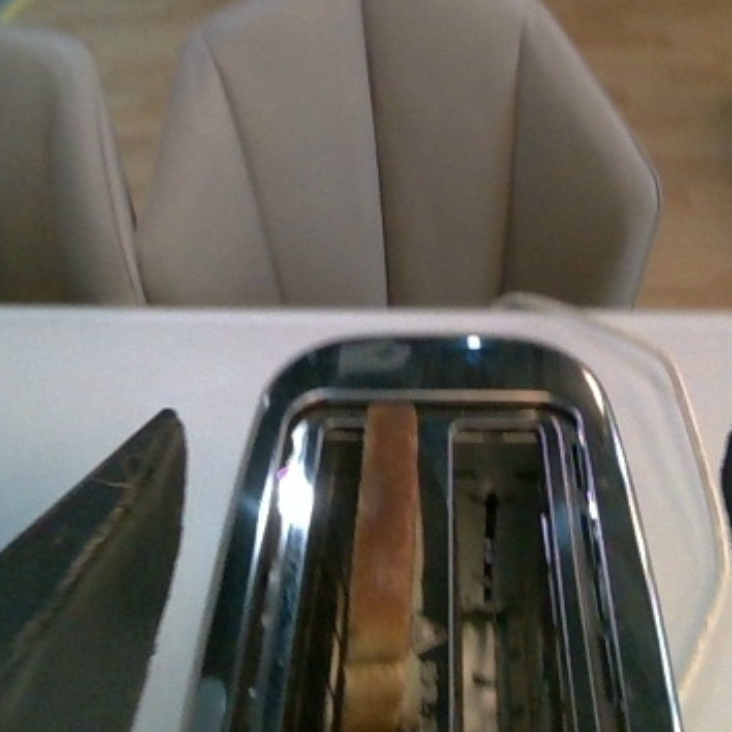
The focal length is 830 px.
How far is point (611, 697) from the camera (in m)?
0.254
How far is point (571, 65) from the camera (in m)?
0.802
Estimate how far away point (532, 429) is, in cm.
33.9
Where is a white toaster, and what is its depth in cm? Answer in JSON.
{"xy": [577, 393], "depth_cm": 34.6}
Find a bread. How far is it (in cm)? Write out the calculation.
Position in the image: (387, 569)
Edges: (352, 572), (418, 579)
Size in pixels = sqrt((418 - 352)^2 + (579 - 572)^2) = 66 px
Physical size ≈ 2.1 cm
Distance = focal length * physical size / size in pixels = 830 * 2.1 / 66 = 26.4 cm
